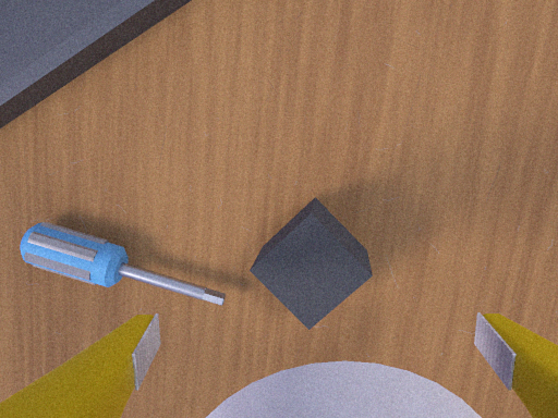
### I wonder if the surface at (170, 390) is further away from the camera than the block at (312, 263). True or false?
true

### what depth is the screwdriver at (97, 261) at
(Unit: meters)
0.216

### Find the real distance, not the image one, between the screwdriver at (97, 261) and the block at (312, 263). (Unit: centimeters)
10.1

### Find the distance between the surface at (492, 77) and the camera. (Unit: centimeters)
19.9

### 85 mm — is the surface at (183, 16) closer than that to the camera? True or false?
false

